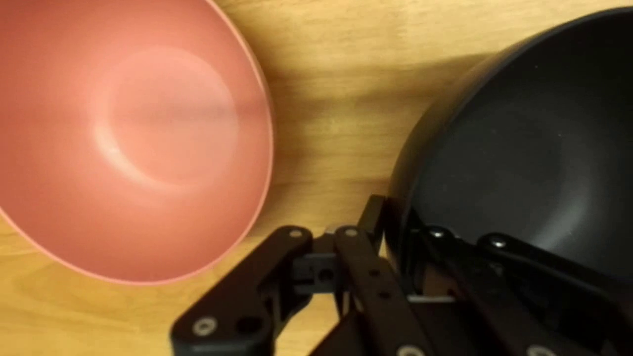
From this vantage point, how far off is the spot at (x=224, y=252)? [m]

Approx. 0.208 m

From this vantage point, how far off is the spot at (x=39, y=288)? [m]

Approx. 0.315 m

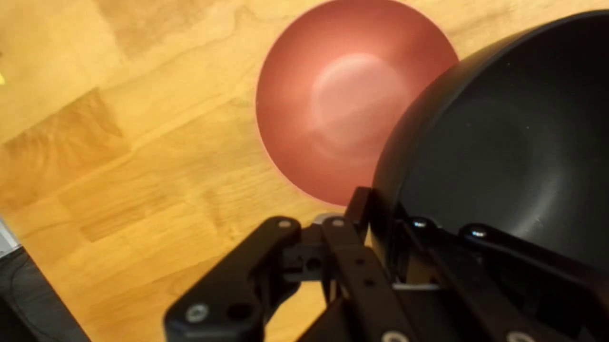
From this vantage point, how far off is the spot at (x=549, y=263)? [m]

Approx. 0.103 m

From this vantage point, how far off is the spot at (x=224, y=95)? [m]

Approx. 0.370 m

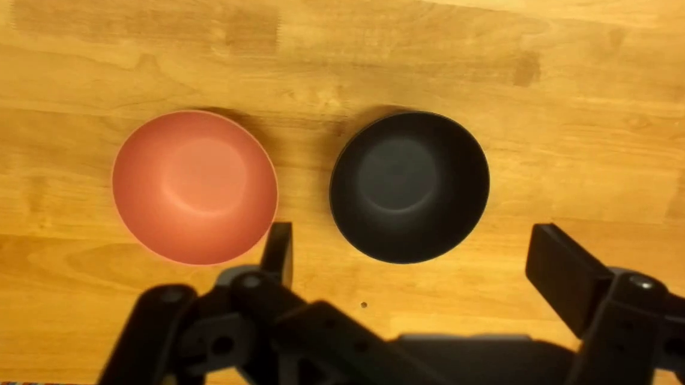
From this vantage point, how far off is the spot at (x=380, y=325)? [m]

Approx. 0.602 m

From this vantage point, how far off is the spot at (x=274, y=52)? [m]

Approx. 0.479 m

